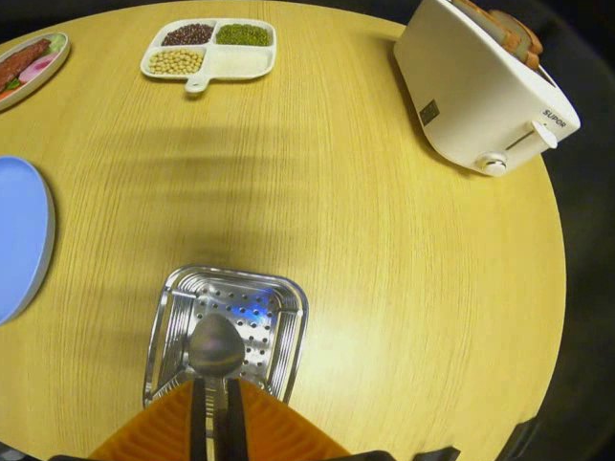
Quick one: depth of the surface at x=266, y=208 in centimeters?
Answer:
26.4 centimetres
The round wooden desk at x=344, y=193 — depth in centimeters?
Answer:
28.0 centimetres
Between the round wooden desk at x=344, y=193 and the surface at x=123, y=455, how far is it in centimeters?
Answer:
26.4 centimetres
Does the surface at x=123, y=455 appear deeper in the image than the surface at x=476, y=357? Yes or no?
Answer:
no
